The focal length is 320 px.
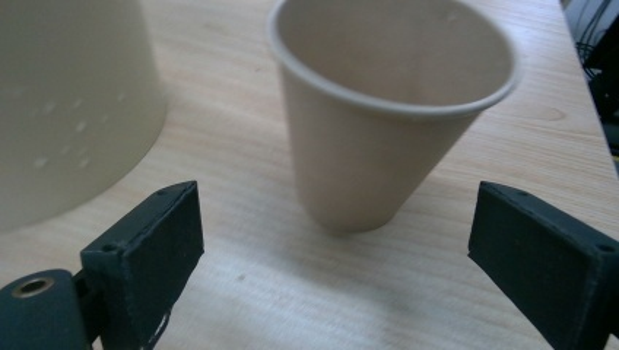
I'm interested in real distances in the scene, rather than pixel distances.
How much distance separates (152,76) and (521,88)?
0.769 ft

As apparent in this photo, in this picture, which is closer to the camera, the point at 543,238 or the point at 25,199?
the point at 543,238

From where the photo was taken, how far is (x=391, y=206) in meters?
0.13

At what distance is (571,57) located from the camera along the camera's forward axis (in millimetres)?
244

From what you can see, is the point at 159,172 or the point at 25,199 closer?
the point at 25,199

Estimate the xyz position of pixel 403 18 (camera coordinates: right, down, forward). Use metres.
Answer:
(0.037, -0.062, 0.124)

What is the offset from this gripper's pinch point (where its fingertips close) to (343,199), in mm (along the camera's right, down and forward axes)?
(5, 3, 8)

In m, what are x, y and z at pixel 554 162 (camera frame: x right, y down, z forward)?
(0.139, -0.007, 0.179)

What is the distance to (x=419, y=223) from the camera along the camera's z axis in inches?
5.91

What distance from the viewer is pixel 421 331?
0.12 m

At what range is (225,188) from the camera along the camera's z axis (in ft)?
0.51

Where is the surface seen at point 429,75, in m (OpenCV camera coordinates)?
(0.050, -0.041, 0.130)

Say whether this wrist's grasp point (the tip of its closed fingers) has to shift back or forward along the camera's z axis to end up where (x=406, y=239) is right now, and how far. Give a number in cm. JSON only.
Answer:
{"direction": "forward", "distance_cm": 3.3}

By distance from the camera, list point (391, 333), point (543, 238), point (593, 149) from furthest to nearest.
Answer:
point (593, 149) > point (391, 333) > point (543, 238)

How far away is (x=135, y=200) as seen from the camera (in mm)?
149

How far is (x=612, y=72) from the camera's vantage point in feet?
3.32

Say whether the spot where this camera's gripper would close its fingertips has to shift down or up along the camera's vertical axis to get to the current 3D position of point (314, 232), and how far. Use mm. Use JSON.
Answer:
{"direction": "down", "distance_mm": 20}

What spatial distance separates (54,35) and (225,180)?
8.4 centimetres

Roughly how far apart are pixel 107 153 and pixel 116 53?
0.04 meters

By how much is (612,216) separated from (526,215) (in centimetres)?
13.7

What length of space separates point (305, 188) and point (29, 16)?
0.10 m

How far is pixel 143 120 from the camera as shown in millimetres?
157

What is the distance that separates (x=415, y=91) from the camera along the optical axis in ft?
0.45

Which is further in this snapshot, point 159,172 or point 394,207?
point 159,172

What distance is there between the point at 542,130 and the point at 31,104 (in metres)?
0.25

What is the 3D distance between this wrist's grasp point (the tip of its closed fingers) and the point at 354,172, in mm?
13

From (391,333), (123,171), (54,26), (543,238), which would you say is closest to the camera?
(543,238)
